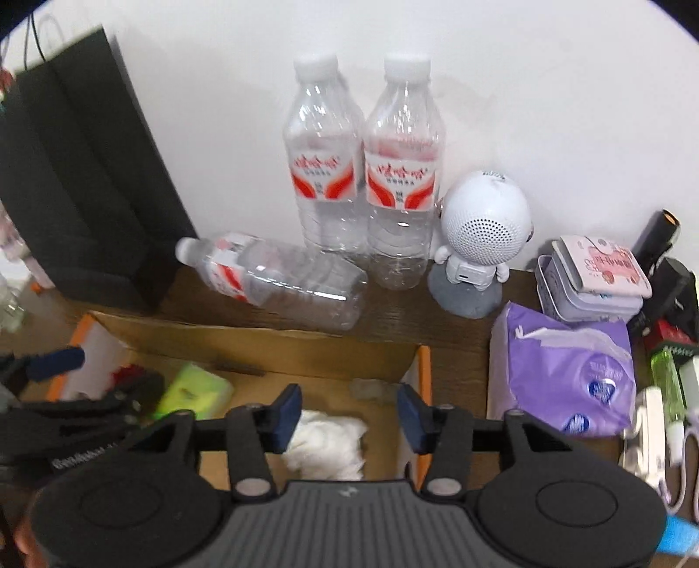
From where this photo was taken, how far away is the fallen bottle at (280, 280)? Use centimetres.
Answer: It's roughly 28.1cm from the lens.
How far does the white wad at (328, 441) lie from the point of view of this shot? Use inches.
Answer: Looks like 8.5in.
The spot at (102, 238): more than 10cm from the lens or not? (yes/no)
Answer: yes
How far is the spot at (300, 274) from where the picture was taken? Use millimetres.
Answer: Looks like 282mm.
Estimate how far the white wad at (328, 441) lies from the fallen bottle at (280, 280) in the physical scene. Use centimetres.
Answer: My estimate is 14.3cm.
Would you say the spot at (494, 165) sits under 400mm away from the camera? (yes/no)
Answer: yes
